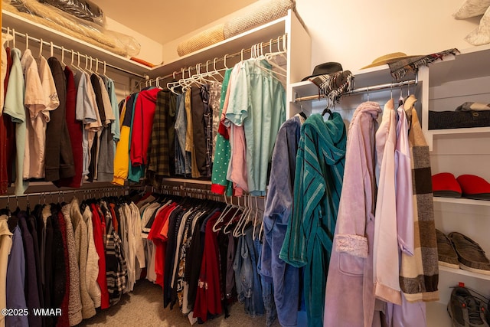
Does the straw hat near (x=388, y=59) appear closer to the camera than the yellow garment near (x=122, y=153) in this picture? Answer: yes
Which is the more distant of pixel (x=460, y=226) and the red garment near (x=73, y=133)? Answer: the red garment near (x=73, y=133)
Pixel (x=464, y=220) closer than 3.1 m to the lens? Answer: yes
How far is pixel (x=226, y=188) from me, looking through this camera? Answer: 1.55 m
